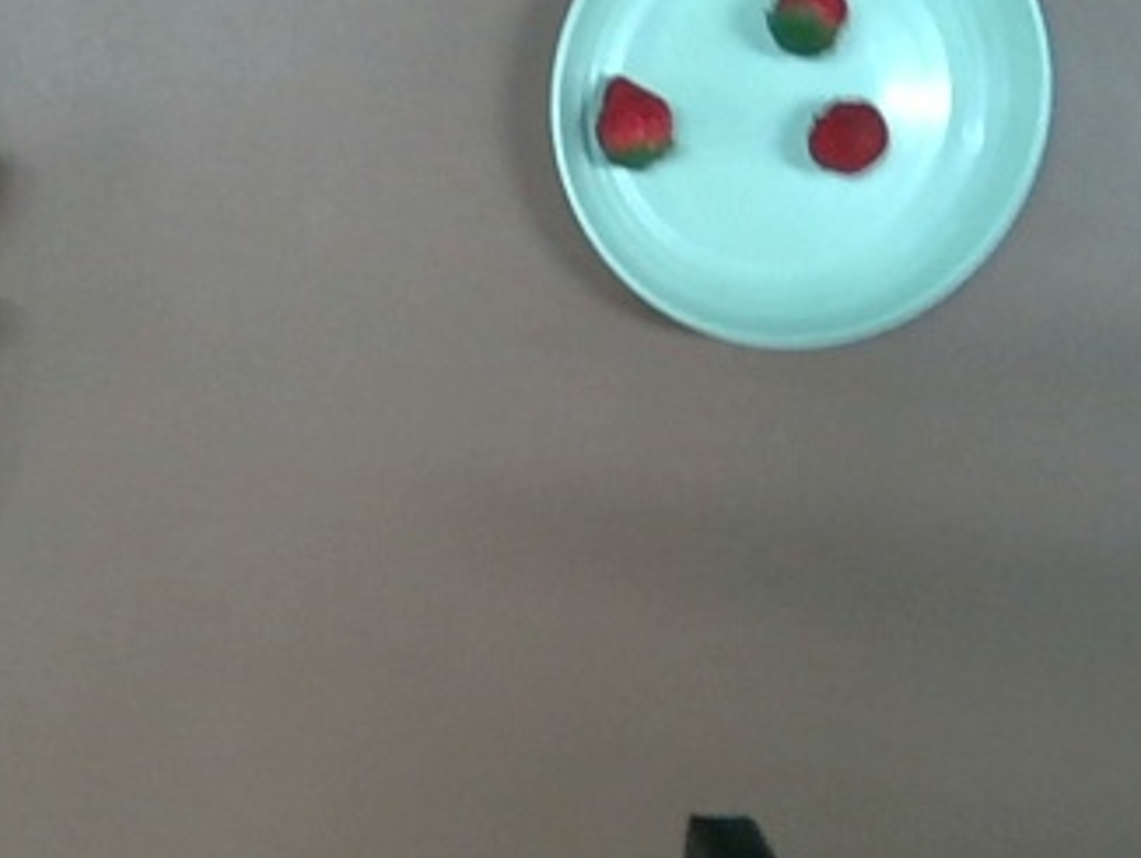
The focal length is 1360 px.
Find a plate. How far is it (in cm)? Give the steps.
Location: (768, 250)
Edges: (554, 96), (1048, 96)
Size in pixels = 1048 - 554 = 494 px
Real size: about 19.9 cm
Distance = focal length * real size / size in pixels = 1360 * 19.9 / 494 = 54.8 cm
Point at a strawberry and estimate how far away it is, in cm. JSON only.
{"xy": [806, 15], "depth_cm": 53.2}
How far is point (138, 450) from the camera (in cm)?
61.4
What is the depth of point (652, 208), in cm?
57.4
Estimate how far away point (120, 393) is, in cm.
61.0
